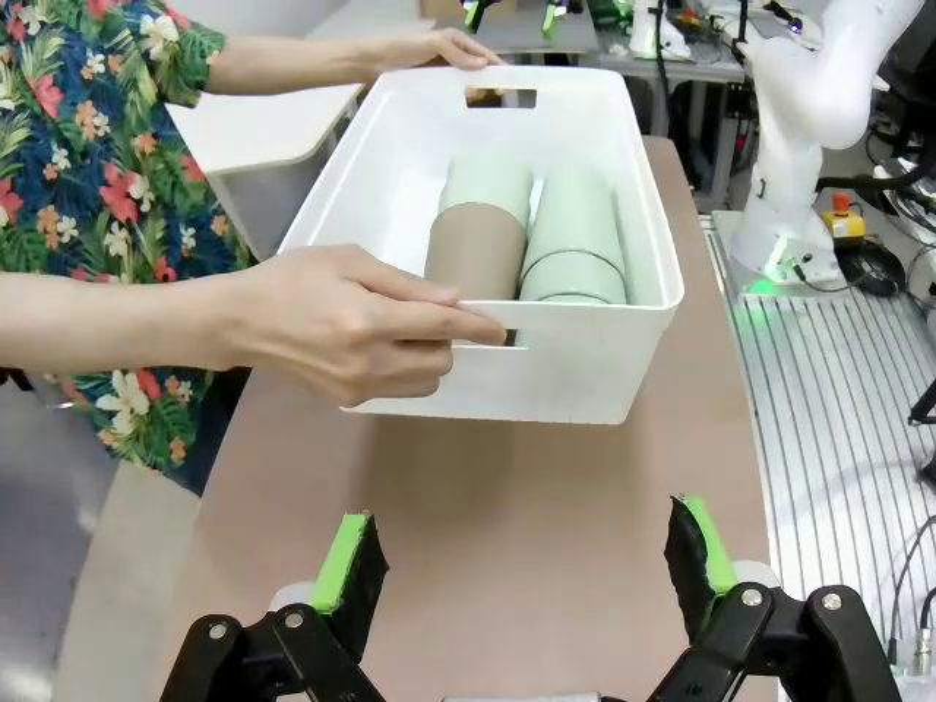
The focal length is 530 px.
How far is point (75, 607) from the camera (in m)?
1.326
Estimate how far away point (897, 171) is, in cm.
86.5
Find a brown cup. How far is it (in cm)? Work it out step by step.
Position in the image: (476, 240)
Endpoints: (430, 245), (523, 258)
Size in pixels = √((523 − 430)² + (258 − 245)²) = 94 px
Physical size ≈ 7.7 cm
Depth = focal length × physical size / size in pixels = 530 × 7.7 / 94 = 43.4 cm
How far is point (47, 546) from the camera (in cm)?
148.0
